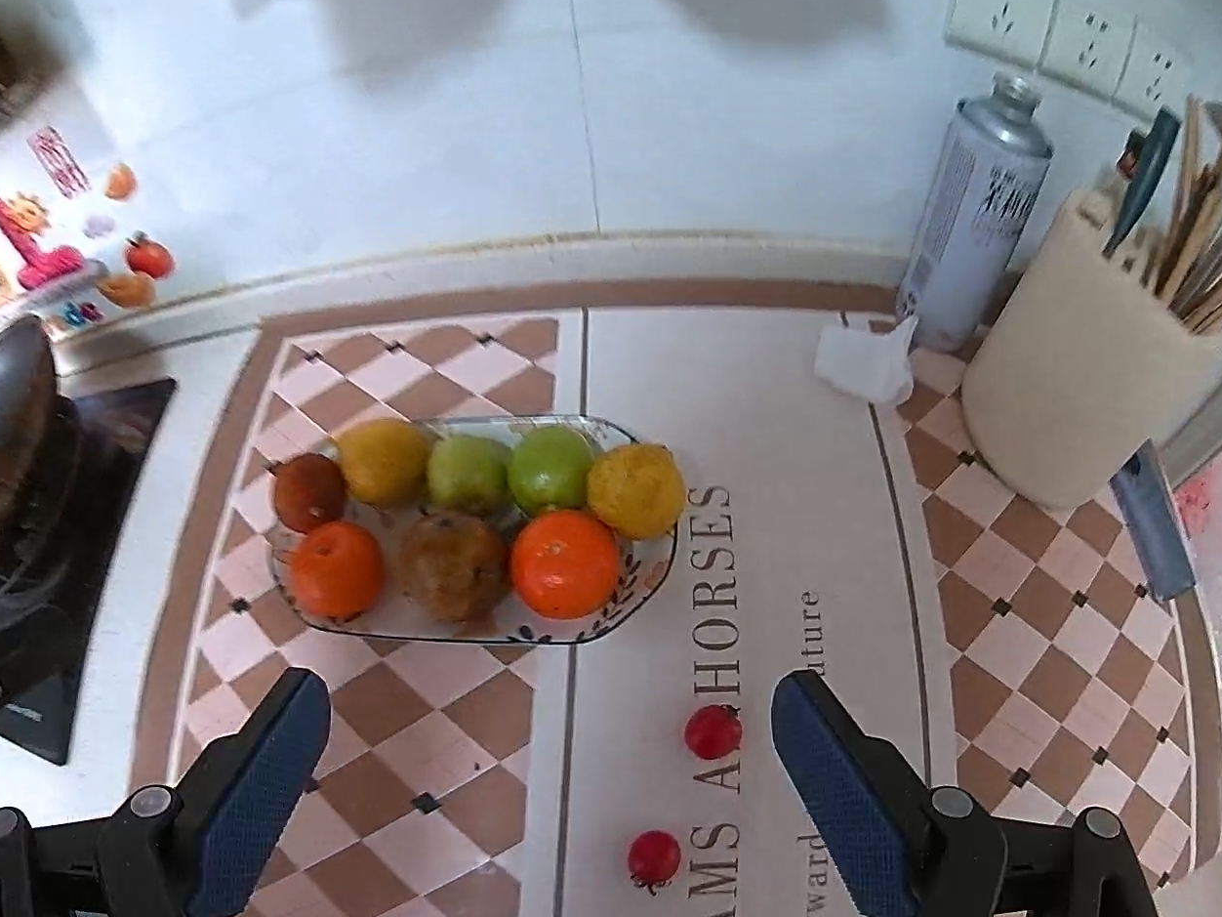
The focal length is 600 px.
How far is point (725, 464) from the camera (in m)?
0.409
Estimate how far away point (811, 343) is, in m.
0.449
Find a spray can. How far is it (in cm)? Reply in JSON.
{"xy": [978, 213], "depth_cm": 30.6}
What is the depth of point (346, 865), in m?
0.314
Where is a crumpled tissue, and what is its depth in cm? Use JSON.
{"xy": [866, 359], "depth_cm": 41.9}
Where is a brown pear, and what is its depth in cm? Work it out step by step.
Pixel: (453, 567)
Endpoints: (394, 568), (507, 568)
Size in pixels = 507 − 394 = 113 px
Real size ≈ 6.6 cm
Depth = focal length × real size / size in pixels = 600 × 6.6 / 113 = 35.0 cm
